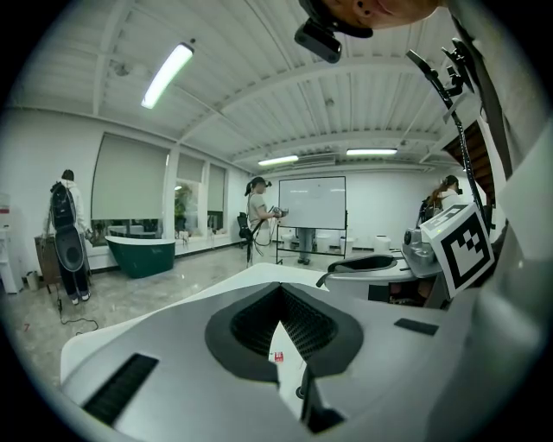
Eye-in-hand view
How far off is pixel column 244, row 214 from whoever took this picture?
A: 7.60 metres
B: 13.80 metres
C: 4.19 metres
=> C: 4.19 metres
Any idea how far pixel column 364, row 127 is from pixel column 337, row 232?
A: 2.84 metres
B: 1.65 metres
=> A: 2.84 metres
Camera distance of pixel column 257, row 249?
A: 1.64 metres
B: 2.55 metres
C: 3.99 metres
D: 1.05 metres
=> A: 1.64 metres
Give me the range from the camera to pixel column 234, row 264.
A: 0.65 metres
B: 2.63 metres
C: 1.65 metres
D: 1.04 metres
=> B: 2.63 metres
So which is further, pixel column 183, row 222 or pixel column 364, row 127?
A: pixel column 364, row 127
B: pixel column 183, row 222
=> B: pixel column 183, row 222
